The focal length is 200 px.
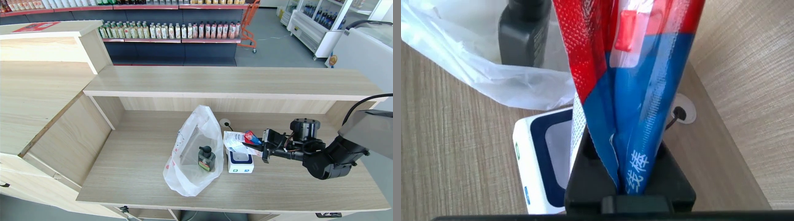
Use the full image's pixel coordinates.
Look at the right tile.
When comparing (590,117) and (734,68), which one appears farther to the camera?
(734,68)

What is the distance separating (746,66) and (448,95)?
395 mm

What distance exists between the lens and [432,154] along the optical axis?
18.7 centimetres

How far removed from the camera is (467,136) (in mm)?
204

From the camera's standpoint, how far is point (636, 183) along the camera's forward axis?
0.232ft

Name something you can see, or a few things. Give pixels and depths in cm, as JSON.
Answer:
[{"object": "scanner", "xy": [543, 161], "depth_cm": 16.9}, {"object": "packet", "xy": [637, 73], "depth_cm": 6.2}]

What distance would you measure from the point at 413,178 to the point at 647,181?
0.211 meters

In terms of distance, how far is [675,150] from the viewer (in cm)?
29.0

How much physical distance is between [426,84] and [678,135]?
32.8 centimetres

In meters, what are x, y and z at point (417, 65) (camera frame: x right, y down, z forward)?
(-0.196, -0.047, 0.216)

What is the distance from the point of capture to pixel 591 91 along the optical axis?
65mm

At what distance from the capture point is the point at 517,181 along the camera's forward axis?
0.665 ft

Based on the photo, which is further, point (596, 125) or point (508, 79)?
point (508, 79)

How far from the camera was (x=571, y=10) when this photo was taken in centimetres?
5.6

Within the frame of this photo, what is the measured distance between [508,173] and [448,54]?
5.04 inches

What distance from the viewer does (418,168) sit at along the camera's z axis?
0.180 metres

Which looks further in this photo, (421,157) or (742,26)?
(742,26)

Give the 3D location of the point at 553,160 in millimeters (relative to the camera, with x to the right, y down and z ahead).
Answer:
(-38, 44, 170)
